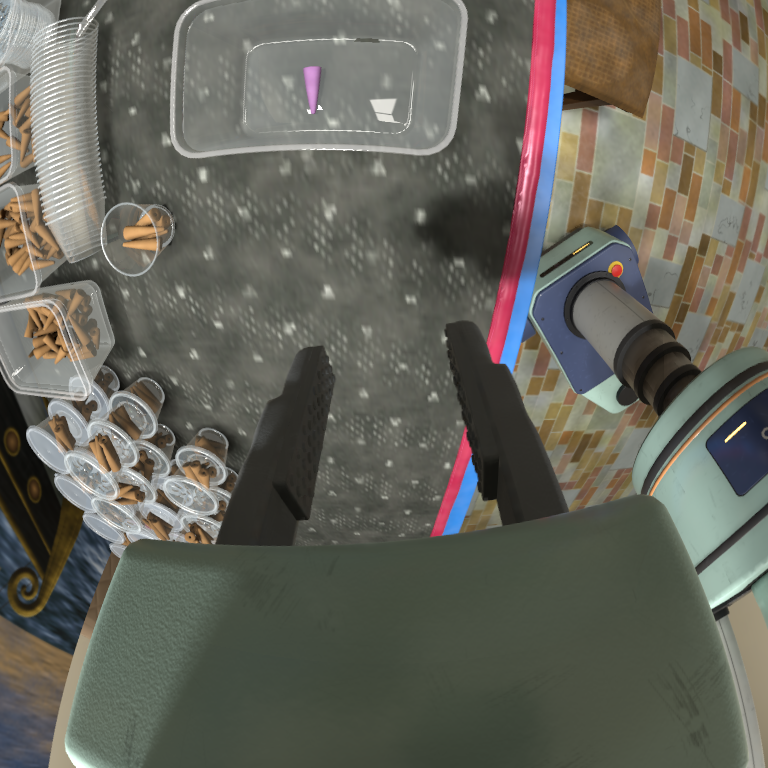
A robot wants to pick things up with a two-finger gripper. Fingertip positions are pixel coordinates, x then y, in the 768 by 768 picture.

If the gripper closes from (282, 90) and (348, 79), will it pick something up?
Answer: Yes

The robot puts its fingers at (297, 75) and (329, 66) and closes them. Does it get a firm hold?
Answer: Yes

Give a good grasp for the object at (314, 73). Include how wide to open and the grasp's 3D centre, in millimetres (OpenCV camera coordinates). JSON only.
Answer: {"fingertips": [[294, 95], [336, 87]], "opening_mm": 33, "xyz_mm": [-52, -223, 204]}

